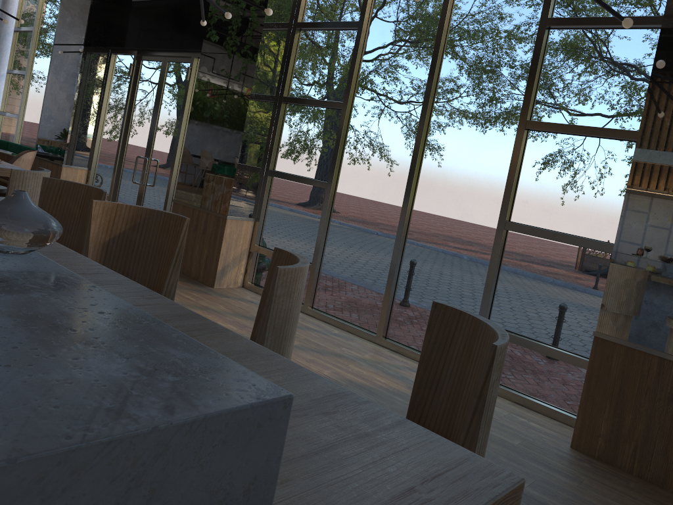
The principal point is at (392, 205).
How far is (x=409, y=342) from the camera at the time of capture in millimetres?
5160

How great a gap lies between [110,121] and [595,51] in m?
7.21

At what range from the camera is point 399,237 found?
5250 millimetres

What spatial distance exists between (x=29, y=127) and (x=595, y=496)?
1097cm

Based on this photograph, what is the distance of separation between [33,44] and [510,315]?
406 inches

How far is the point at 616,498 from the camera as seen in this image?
10.5ft

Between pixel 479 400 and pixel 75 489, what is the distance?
1131mm

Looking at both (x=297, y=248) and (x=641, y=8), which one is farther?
(x=297, y=248)

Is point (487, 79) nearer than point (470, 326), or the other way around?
point (470, 326)

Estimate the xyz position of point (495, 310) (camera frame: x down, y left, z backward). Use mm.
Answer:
(837, -835, -4689)

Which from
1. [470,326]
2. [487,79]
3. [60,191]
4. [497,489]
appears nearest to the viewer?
[497,489]

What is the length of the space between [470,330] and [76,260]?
47.6 inches

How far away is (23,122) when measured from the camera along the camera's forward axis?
10.6 m

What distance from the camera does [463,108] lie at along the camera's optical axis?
5039mm

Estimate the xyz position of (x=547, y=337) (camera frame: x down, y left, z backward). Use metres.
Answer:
(1.00, -1.18, -4.41)

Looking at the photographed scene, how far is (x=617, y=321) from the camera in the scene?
12.1 ft

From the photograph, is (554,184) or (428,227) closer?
(554,184)

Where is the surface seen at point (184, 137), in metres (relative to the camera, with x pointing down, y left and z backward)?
(-0.89, 2.68, -7.53)

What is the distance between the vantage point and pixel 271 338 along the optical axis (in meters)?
1.97

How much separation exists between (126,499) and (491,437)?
11.5ft

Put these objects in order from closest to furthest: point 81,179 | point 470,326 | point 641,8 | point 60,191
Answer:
1. point 470,326
2. point 60,191
3. point 641,8
4. point 81,179

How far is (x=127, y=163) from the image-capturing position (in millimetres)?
8333

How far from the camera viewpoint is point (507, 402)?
4.43 m
